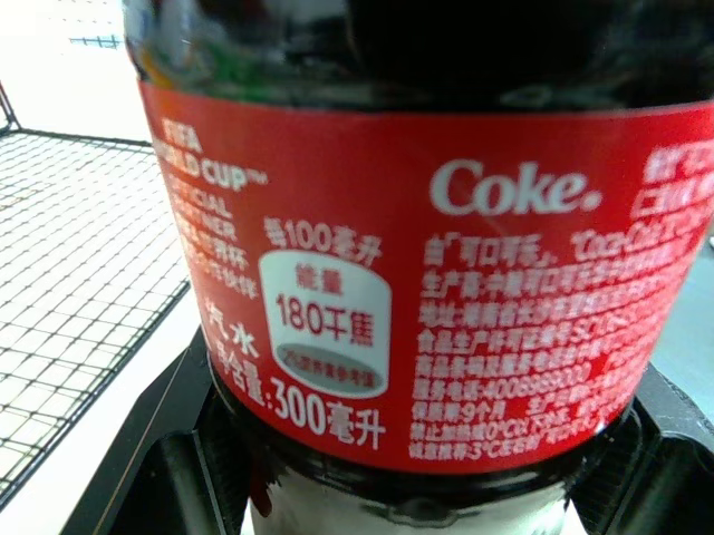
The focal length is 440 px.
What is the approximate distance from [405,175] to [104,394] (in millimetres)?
177

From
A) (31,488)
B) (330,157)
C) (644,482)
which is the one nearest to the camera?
(330,157)

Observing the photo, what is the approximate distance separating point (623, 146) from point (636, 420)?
0.139 ft

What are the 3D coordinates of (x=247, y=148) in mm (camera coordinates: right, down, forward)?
(-11, -12, 43)

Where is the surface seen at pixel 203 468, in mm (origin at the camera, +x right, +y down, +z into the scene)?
(-22, 28, 62)

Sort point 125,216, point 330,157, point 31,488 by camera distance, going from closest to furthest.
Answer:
point 330,157
point 31,488
point 125,216

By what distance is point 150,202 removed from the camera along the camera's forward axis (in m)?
0.29

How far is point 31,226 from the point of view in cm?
26.1

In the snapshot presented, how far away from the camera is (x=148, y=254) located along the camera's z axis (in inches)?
9.75

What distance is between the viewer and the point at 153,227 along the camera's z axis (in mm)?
270

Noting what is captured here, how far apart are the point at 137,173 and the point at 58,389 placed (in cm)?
20.2

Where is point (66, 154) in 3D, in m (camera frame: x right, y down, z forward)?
(-0.229, -0.092, 0.345)

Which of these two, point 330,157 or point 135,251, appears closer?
point 330,157

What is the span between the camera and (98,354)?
0.615ft

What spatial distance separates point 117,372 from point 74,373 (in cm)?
1.7

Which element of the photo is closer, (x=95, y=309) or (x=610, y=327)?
(x=610, y=327)

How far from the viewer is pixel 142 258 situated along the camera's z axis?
0.804ft

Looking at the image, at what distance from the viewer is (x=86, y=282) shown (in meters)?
0.22

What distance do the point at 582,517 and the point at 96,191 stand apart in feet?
1.08

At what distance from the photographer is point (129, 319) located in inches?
8.11

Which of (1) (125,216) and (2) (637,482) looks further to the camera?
(1) (125,216)

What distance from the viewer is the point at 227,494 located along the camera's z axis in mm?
67

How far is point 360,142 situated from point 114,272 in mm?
233
